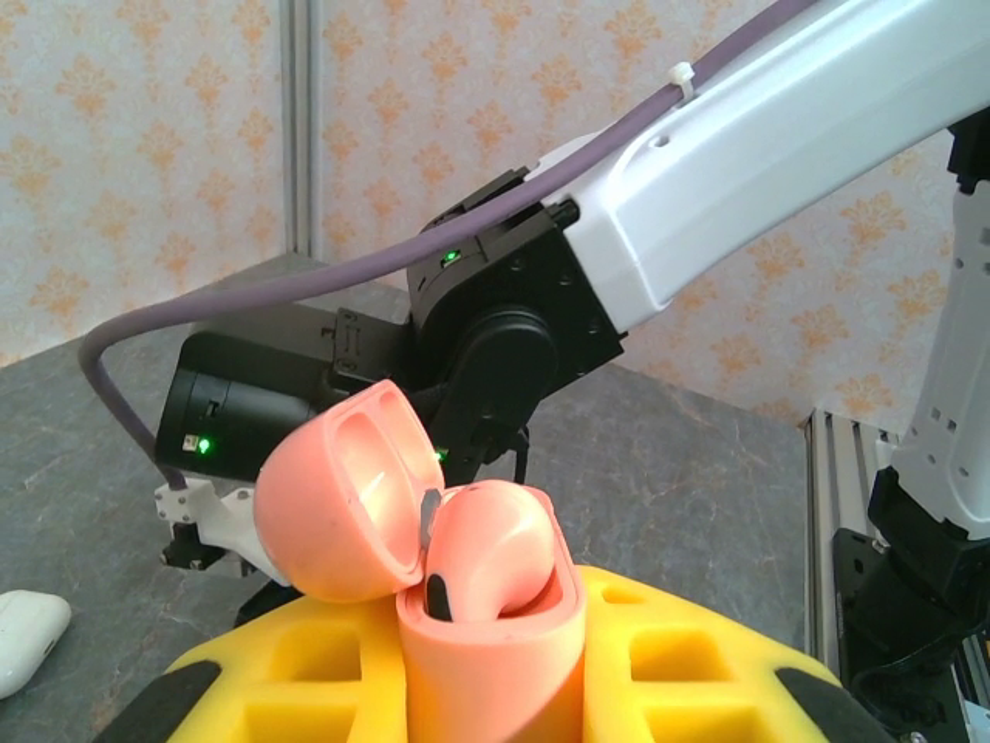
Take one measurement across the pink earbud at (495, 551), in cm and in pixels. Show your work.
Actual size: about 1.4 cm
Edge pixels: (427, 551), (553, 551)
Apparent size = 553 - 427 = 126 px
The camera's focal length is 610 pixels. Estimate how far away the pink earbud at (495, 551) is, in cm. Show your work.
Depth = focal length * actual size / apparent size = 610 * 1.4 / 126 = 6.8 cm
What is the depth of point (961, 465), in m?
0.32
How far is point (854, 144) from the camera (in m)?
0.20
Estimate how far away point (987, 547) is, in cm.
33.8
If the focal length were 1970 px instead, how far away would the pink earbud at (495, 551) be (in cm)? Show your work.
Depth = focal length * actual size / apparent size = 1970 * 1.4 / 126 = 21.9 cm
